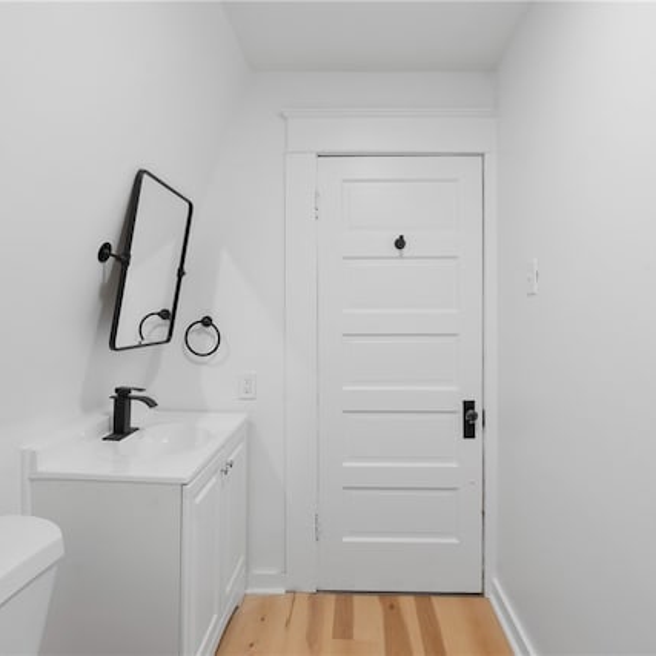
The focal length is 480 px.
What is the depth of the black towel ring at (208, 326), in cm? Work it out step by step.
Edges: (202, 316), (202, 358)
Physical size ≈ 19.6 cm
Apparent size = 358 − 316 = 42 px
Distance = focal length × physical size / apparent size = 480 × 19.6 / 42 = 224.0 cm
